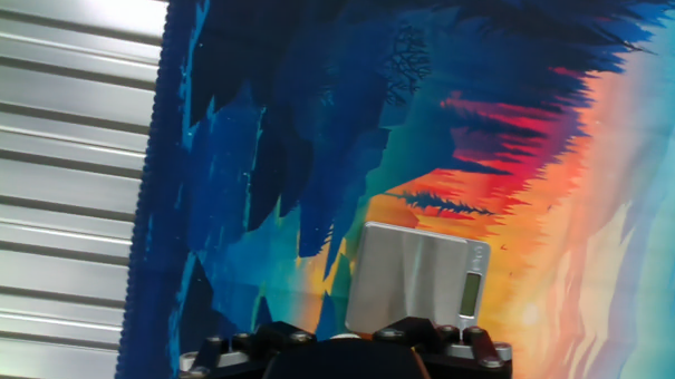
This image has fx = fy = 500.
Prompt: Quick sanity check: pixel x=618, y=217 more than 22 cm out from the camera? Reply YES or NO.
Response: YES.

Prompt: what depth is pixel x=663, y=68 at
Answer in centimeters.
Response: 46 cm.

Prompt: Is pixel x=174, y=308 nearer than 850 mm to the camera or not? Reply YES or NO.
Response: YES.

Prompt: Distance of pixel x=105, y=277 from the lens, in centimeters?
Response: 43 cm.

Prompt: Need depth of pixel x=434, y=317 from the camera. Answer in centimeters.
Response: 44 cm.

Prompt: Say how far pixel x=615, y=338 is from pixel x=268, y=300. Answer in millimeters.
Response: 328 mm.

